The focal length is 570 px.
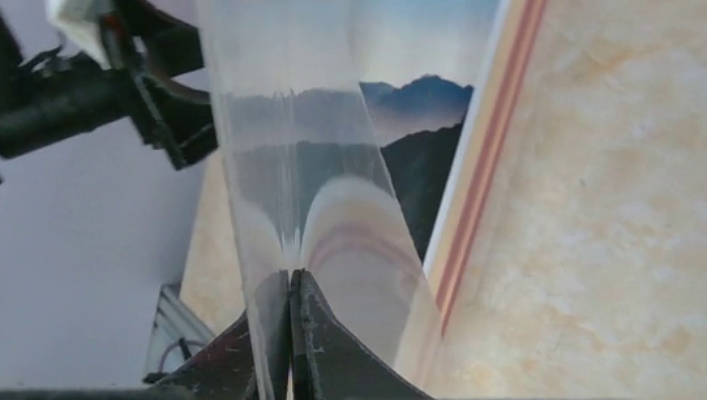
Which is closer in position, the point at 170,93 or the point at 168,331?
the point at 170,93

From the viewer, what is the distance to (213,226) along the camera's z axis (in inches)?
33.34

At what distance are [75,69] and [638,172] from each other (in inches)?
16.23

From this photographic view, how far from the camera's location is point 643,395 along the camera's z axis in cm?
40.3

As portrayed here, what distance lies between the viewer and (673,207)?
0.399 metres

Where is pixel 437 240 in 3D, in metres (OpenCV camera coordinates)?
(0.077, 0.038, 0.534)

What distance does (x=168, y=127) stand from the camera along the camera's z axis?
1.319ft

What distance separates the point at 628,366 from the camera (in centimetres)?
41.2

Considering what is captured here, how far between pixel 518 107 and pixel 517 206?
0.275 feet

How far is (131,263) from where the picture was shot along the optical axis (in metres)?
0.908

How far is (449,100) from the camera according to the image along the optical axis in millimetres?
538

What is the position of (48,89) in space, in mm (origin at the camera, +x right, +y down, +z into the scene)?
(-223, -81, 393)

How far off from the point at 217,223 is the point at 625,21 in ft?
1.967

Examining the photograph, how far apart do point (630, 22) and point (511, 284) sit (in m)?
0.218

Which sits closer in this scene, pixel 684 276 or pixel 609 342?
pixel 684 276

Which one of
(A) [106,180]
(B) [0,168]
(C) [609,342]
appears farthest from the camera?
(A) [106,180]

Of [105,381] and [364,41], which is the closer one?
[364,41]

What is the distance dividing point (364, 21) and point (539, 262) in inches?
12.96

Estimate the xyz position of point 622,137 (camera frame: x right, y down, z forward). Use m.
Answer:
(0.194, -0.045, 0.426)

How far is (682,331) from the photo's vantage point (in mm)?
389

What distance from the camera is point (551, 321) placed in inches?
17.87

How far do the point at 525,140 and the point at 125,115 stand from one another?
32.2cm

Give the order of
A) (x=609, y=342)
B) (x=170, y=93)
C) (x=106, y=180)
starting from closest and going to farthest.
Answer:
(x=170, y=93)
(x=609, y=342)
(x=106, y=180)
